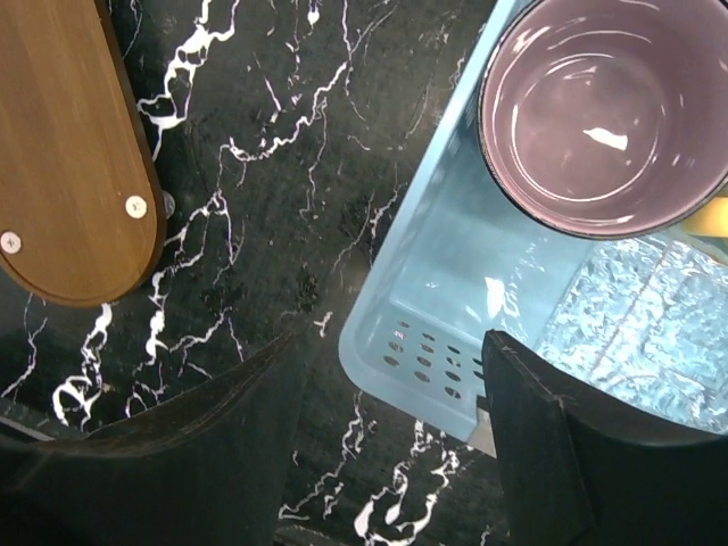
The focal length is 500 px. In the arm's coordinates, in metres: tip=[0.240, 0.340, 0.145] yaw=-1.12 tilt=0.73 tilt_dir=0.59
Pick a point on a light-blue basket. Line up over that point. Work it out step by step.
Light-blue basket: pixel (457, 283)
Where the gripper would land: (421, 277)
Error right in the image ≈ 0.021 m
Error up in the image ≈ -0.003 m
Image right, in the arm's axes = (cos(yaw), sin(yaw)) = (cos(-1.12), sin(-1.12)) = (0.436, -0.900)
Image up, in the arm's axes = (-sin(yaw), cos(yaw)) = (0.900, 0.436)
Move = error right · image right + error up · image up = 0.021 · (0.436, -0.900) + (-0.003) · (0.900, 0.436) = (0.006, -0.020) m
Goal = tip + move = (0.240, 0.340) + (0.006, -0.020) = (0.246, 0.320) m
Length of the move = √(0.006² + (-0.020)²) = 0.021 m
Lined up already (within 0.02 m)? 0.021 ≥ 0.02, so no
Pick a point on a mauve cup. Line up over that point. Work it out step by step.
Mauve cup: pixel (621, 91)
Where the gripper would land: (421, 277)
Error right in the image ≈ 0.096 m
Error up in the image ≈ 0.092 m
Image right, in the arm's axes = (cos(yaw), sin(yaw)) = (cos(-1.12), sin(-1.12)) = (0.436, -0.900)
Image up, in the arm's axes = (-sin(yaw), cos(yaw)) = (0.900, 0.436)
Move = error right · image right + error up · image up = 0.096 · (0.436, -0.900) + 0.092 · (0.900, 0.436) = (0.125, -0.046) m
Goal = tip + move = (0.240, 0.340) + (0.125, -0.046) = (0.365, 0.294) m
Length of the move = √(0.125² + (-0.046)²) = 0.133 m
Lined up already (within 0.02 m)? 0.133 ≥ 0.02, so no
